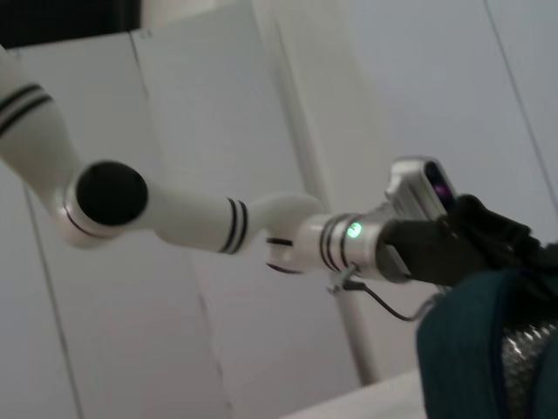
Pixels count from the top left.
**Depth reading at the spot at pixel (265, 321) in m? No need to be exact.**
about 1.5 m

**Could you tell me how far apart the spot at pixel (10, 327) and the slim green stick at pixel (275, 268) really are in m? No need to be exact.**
not visible

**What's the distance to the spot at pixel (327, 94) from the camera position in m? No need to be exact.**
about 1.3 m

